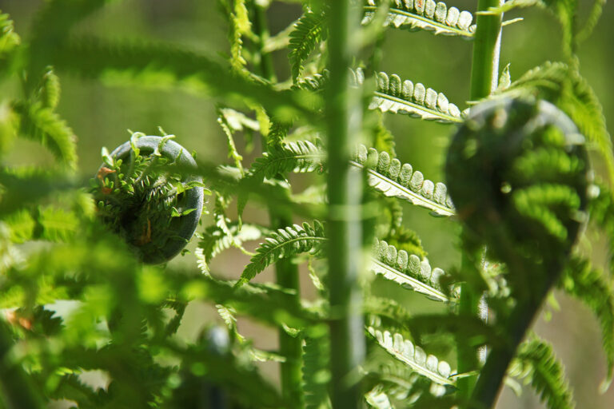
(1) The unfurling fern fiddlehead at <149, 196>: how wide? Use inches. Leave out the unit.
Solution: 1.3
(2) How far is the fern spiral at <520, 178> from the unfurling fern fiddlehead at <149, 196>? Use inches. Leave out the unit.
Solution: 4.9
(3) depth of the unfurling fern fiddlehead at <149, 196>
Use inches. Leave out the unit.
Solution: 11.1
